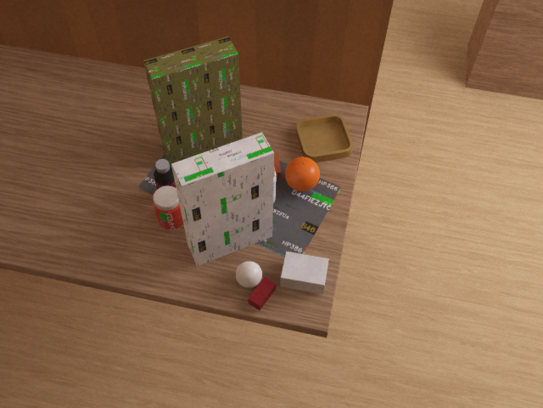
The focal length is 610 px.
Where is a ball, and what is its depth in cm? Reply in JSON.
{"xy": [249, 274], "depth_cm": 126.5}
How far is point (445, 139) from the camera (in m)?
2.628
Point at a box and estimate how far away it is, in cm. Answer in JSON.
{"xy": [226, 197], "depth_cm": 117.4}
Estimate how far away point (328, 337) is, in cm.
212.2
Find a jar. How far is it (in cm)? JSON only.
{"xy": [167, 207], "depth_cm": 130.9}
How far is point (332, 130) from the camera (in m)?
1.554
